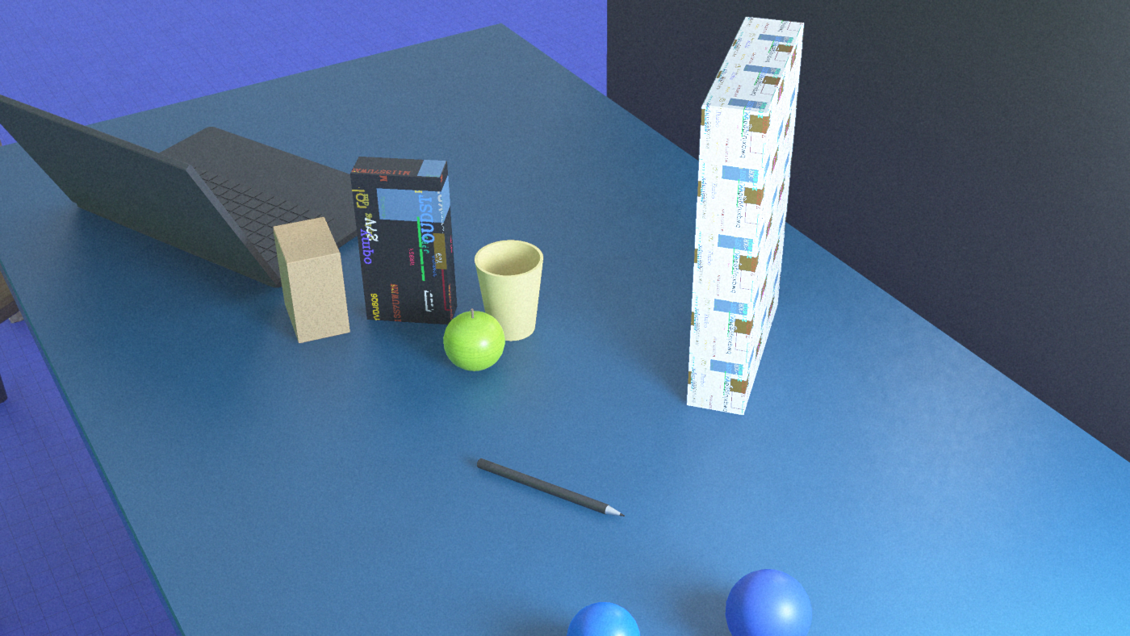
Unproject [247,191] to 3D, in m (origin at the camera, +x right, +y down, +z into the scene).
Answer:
(-0.384, -0.153, 1.658)

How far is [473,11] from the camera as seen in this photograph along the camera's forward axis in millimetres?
3679

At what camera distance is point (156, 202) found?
4.834 feet

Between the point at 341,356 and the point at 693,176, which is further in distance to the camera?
the point at 693,176

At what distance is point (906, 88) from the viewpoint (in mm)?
1654

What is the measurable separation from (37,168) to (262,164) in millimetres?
292

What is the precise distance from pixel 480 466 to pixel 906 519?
382 millimetres

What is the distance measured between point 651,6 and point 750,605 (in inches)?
49.36

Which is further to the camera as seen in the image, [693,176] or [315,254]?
[693,176]

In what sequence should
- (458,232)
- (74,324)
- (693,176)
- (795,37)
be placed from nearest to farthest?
(795,37)
(74,324)
(458,232)
(693,176)

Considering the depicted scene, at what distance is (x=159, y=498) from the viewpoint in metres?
1.234

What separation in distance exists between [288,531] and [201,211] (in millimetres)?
393

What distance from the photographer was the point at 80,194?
1.606m

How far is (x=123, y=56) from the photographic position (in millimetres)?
3472

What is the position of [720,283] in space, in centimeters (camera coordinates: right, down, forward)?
(14.1, -3.1, 124.2)

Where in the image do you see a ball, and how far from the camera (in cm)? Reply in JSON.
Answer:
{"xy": [767, 605], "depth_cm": 103.8}

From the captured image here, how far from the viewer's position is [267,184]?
167.4cm

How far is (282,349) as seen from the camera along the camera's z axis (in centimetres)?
141.7
